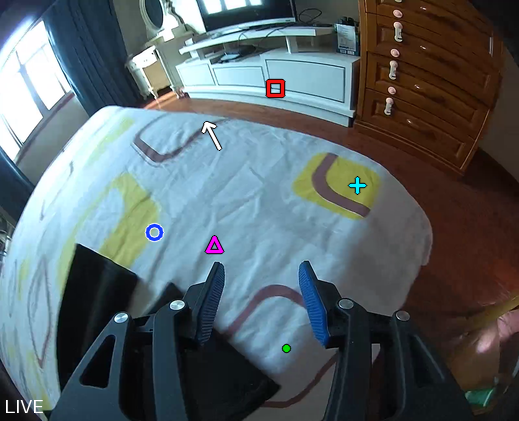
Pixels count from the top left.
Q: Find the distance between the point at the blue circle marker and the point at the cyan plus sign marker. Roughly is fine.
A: About 9 inches
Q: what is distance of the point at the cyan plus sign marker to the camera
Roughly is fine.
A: About 8 inches
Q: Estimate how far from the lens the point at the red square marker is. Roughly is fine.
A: About 40 inches
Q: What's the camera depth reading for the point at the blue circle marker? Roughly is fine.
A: About 8 inches
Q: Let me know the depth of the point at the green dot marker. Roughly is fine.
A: About 5 inches
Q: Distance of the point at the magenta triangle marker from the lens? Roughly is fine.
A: About 8 inches
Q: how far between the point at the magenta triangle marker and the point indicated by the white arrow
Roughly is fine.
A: About 10 inches
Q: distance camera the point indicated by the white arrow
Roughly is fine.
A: About 13 inches
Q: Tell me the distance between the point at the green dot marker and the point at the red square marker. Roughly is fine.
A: About 49 inches
